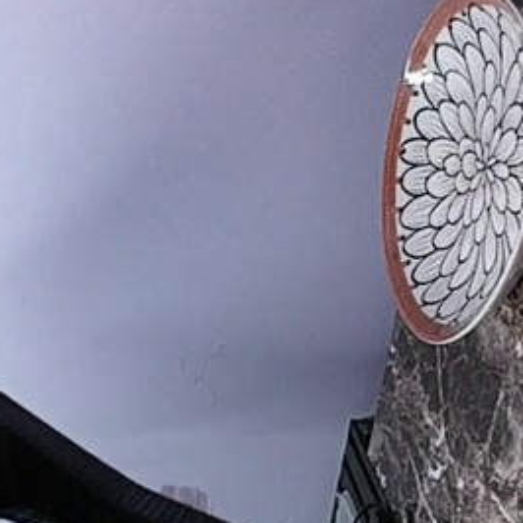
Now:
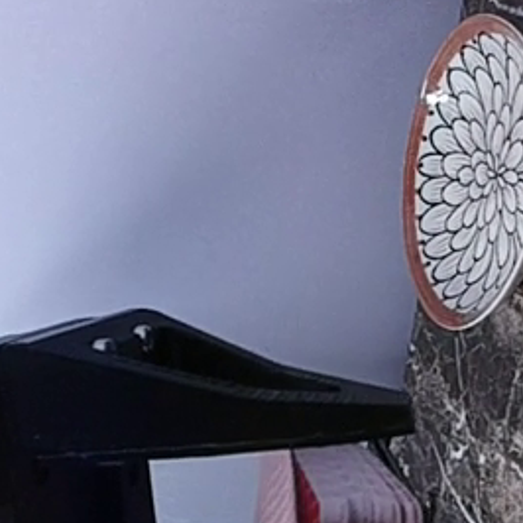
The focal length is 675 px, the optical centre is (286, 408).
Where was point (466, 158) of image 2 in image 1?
[454, 145]
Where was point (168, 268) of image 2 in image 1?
[128, 259]
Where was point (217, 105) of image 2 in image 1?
[181, 82]
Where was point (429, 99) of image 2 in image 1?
[413, 78]
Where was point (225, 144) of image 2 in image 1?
[189, 125]
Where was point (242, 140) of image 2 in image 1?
[209, 121]
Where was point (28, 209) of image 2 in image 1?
out of view
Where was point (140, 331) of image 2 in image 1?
out of view
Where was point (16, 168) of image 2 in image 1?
out of view
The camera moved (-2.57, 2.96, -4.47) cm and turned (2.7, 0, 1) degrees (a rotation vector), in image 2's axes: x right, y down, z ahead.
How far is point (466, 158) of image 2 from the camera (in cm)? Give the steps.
In image 1: (454, 145)
Lens distortion: too large to triangulate
Depth by eye ~ 44.7 cm
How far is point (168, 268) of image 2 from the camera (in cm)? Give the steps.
In image 1: (128, 259)
Lens distortion: too large to triangulate
Depth by eye ~ 57.7 cm
